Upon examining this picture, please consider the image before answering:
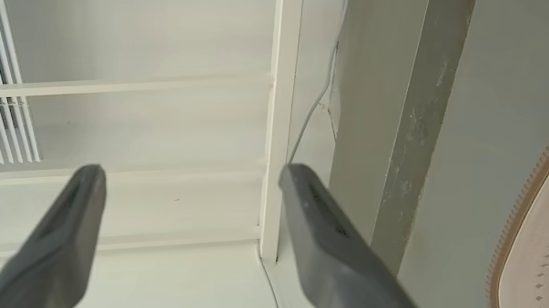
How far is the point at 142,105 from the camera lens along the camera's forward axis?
1081mm

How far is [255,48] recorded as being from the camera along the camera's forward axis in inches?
43.02

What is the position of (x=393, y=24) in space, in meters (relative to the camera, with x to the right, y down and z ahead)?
(0.200, -0.222, 0.812)

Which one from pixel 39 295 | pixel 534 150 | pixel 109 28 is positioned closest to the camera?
pixel 39 295

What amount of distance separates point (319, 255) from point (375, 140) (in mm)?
844

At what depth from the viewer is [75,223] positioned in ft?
0.27

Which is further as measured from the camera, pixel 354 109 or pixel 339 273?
pixel 354 109

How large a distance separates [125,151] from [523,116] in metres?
0.84

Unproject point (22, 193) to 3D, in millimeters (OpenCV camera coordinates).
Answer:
(-607, 98, 990)

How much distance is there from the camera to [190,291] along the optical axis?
3.398ft

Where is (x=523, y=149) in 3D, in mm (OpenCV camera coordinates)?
(322, -7, 661)

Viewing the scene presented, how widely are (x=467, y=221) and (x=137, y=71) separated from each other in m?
0.75

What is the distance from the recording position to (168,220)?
1.06 meters

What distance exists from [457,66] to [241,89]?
50.6 cm

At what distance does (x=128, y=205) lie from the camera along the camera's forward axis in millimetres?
1047

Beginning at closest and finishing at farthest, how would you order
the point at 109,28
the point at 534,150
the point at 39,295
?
the point at 39,295, the point at 534,150, the point at 109,28

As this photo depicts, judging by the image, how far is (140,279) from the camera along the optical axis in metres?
1.01

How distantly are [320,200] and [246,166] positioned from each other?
0.86m

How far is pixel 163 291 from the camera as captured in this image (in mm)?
1020

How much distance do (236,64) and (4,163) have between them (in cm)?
60.1

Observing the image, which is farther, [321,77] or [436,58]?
[321,77]

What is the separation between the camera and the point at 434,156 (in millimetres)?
855
